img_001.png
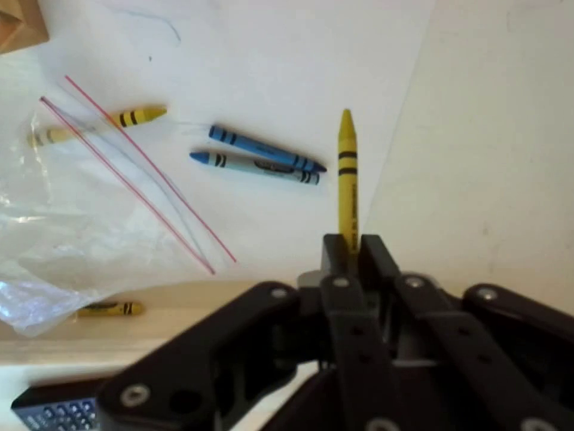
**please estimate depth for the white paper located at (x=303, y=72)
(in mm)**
262

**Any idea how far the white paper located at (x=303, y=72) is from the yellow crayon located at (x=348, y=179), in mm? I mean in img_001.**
122

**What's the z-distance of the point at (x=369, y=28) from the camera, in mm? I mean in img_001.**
252

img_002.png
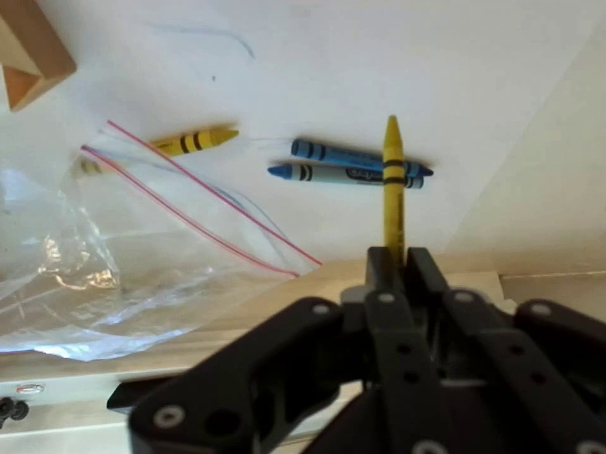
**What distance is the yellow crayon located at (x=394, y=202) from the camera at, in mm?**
162

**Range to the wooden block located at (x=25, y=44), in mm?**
152

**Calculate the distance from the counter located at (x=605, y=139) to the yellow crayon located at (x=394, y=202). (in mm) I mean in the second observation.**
171

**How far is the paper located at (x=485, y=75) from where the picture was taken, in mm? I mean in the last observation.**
206

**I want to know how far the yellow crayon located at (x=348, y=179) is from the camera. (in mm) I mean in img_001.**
165

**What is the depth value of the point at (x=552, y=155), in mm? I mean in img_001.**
333

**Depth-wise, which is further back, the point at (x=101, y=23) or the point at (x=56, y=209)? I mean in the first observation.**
point at (x=56, y=209)

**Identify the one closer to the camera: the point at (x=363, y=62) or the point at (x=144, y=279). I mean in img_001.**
point at (x=363, y=62)

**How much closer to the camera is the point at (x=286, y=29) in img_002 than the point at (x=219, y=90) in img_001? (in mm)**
87

